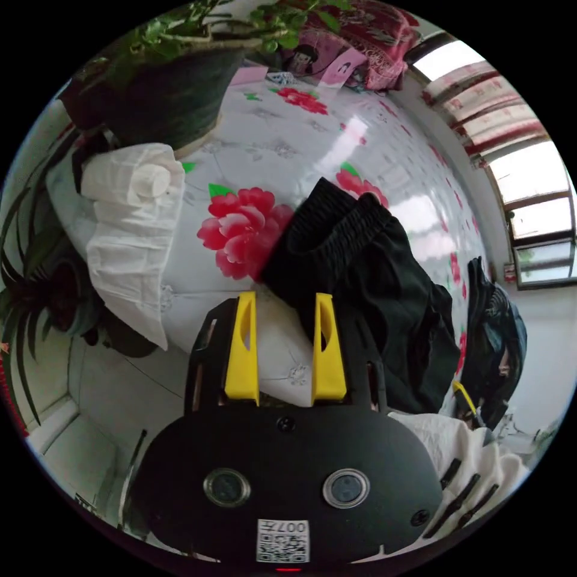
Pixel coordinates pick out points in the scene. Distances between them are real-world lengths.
- Between the spot at pixel x=286, y=345 and the spot at pixel x=338, y=267, what's the distance?
- My estimate is 3.7 in.
- Camera-to-spot at pixel x=266, y=354 range?
- I'd say 6.4 in.
- How far off is the spot at pixel x=266, y=354 from the spot at pixel x=297, y=197?
- The distance is about 7.3 in.
- What's the range from the camera to the spot at pixel x=297, y=197?
- It's about 7.6 in away.
- Estimate the real-world distance between the spot at pixel x=298, y=252 and the spot at pixel x=160, y=242.
- About 5.2 in.
- ok so the spot at pixel x=176, y=284 and the spot at pixel x=286, y=345, which one is further away from the camera in this shot
- That's the spot at pixel x=286, y=345.
